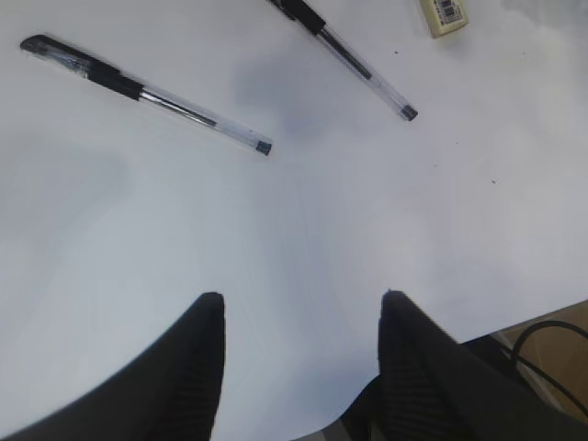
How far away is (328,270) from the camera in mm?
300

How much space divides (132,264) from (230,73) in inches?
5.17

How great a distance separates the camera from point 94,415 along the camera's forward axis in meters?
0.067

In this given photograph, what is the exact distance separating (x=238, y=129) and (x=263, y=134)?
16mm

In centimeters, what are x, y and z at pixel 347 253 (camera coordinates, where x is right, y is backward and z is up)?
(3.6, -30.2, -3.2)

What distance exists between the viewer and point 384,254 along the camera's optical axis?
0.306 metres

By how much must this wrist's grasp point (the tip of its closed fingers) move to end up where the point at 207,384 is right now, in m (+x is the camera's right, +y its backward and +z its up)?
(-0.022, 0.020, -0.008)

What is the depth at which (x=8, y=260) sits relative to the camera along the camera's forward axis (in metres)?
0.264

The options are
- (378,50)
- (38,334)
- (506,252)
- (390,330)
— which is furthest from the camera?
(506,252)

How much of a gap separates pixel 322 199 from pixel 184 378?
21.9cm

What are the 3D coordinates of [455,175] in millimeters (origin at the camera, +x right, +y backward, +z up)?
(111, -313, 21)

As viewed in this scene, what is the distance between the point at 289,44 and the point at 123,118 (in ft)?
0.368

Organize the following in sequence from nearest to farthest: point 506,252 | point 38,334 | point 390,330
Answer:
point 390,330 < point 38,334 < point 506,252

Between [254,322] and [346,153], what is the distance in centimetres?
12.6

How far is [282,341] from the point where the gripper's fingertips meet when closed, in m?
0.185

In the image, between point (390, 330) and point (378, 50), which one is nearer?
point (390, 330)

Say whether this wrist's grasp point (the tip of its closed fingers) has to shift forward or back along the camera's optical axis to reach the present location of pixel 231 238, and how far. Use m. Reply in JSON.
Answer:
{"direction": "forward", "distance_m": 0.166}

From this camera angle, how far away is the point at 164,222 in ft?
0.915

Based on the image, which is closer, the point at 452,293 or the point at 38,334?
the point at 38,334

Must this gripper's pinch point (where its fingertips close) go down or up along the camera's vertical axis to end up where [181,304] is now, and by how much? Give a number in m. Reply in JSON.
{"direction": "down", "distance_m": 0.030}

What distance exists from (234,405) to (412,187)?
0.606 ft

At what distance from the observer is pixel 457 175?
313 millimetres

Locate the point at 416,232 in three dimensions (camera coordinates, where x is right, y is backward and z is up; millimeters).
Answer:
(84, -310, -19)

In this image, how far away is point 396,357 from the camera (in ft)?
0.339

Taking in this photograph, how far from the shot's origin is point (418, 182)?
1.011 ft

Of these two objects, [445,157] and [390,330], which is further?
[445,157]

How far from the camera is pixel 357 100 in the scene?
0.974ft
